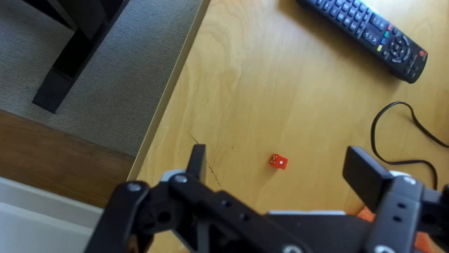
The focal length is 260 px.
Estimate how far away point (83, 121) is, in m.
0.994
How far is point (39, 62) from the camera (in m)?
0.957
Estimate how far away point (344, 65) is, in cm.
35.2
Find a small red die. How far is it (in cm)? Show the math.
Pixel: (279, 162)
Edge pixels: (270, 158), (286, 165)
Apparent size = √((286 - 270)² + (165 - 158)²) = 17 px
Real size ≈ 2.2 cm
Distance from the camera = focal length × real size / apparent size = 260 × 2.2 / 17 = 33.6 cm
